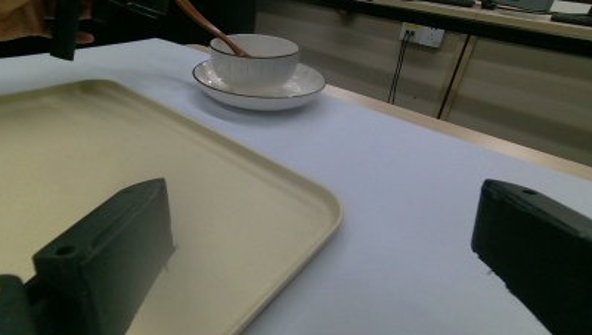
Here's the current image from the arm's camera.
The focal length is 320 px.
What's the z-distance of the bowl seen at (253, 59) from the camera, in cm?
36.3 centimetres
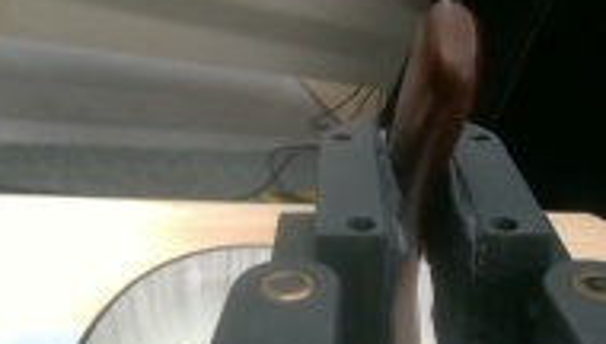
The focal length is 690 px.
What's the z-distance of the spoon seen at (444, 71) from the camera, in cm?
8.3 centimetres
